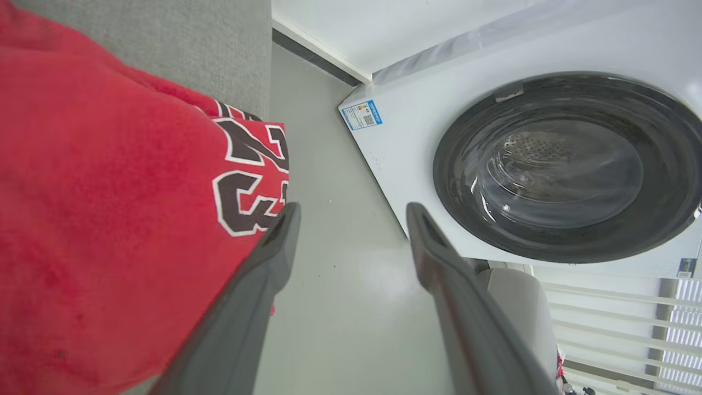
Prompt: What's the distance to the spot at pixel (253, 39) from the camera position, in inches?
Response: 9.3

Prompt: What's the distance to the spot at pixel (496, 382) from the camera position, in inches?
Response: 2.1

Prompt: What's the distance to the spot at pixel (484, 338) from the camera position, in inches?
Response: 2.4

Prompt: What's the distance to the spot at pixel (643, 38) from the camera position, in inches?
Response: 12.7

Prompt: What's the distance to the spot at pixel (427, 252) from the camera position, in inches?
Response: 3.3

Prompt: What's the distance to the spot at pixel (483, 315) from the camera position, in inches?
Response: 2.6

